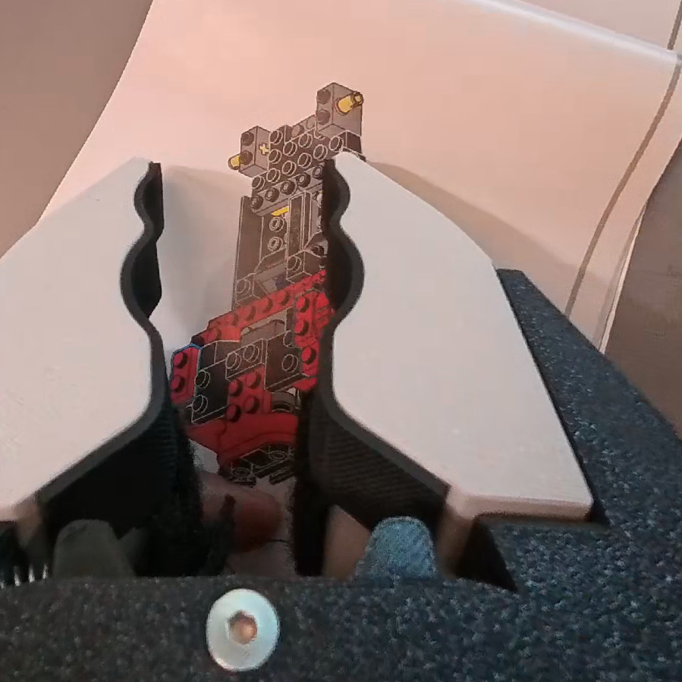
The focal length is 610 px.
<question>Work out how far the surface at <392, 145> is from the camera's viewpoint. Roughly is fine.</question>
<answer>approx. 0.14 meters</answer>
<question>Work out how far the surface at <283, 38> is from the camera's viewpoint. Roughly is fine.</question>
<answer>approx. 0.14 meters</answer>
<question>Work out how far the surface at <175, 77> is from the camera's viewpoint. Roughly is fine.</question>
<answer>approx. 0.14 meters</answer>
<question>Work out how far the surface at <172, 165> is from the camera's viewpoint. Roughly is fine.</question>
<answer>approx. 0.14 meters</answer>
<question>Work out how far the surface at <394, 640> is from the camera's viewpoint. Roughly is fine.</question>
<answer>approx. 0.06 meters</answer>
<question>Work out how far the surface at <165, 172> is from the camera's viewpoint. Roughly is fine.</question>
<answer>approx. 0.14 meters</answer>
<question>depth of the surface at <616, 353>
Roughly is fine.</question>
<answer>approx. 0.15 meters</answer>
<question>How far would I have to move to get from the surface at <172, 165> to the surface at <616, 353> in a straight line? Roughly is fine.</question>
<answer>approx. 0.11 meters</answer>
